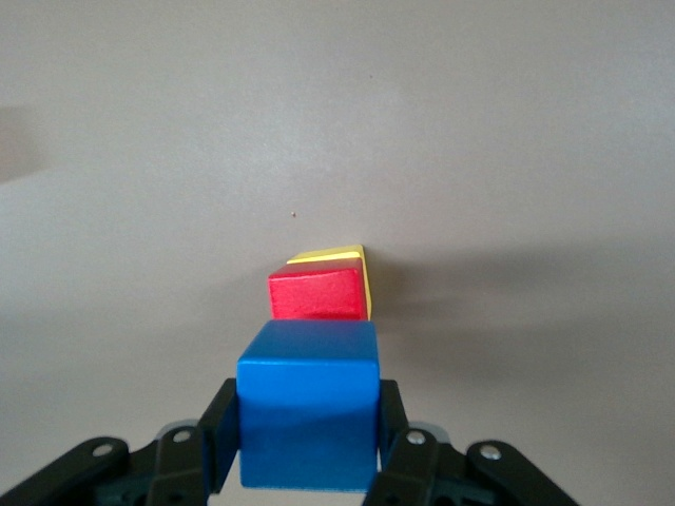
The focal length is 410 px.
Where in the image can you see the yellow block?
[335, 256]

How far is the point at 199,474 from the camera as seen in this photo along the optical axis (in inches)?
3.74

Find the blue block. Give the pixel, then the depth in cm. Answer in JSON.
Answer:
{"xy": [307, 407], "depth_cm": 13.6}

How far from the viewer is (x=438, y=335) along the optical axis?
0.31 meters

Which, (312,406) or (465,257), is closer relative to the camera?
(312,406)

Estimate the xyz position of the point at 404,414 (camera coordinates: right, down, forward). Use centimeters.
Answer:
(2.0, 5.1, 12.9)

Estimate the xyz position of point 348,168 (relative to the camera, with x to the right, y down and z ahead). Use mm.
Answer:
(6, -65, 305)

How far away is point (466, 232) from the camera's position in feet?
0.99

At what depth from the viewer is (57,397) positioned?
353mm

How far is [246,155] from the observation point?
311 mm

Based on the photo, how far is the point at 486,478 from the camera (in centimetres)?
9.8

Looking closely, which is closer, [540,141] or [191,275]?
[540,141]

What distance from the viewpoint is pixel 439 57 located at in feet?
0.95

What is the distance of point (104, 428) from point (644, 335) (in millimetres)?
442

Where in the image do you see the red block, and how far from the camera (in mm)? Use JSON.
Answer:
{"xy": [316, 294], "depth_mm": 217}

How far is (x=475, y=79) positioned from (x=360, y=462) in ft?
0.86

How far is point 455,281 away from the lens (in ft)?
1.01

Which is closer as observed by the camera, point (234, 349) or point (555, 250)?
point (555, 250)

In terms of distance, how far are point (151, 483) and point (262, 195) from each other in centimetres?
24.2

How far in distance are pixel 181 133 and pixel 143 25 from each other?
0.277 ft
